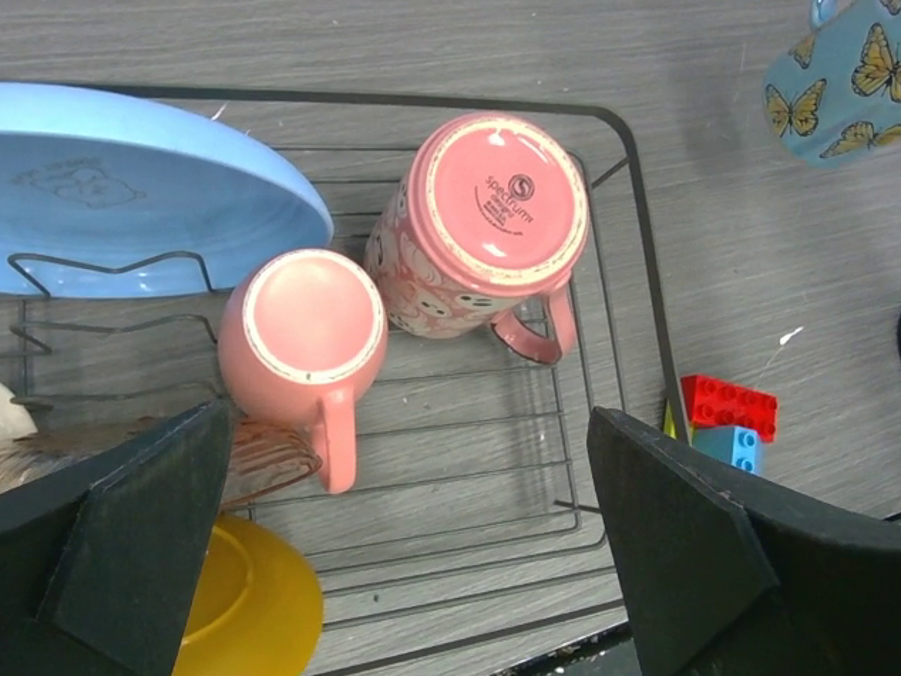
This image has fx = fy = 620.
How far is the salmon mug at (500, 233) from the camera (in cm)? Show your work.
Physical size ≈ 9.0 cm
Endpoints: (388, 209), (581, 250)
Size in the image = √((581 - 388)² + (250 - 209)²) = 197 px
Distance = focal length · physical size / size in the image = 620 · 9.0 / 197 = 28.3 cm
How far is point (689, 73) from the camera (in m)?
0.496
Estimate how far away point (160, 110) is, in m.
0.190
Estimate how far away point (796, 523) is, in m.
0.073
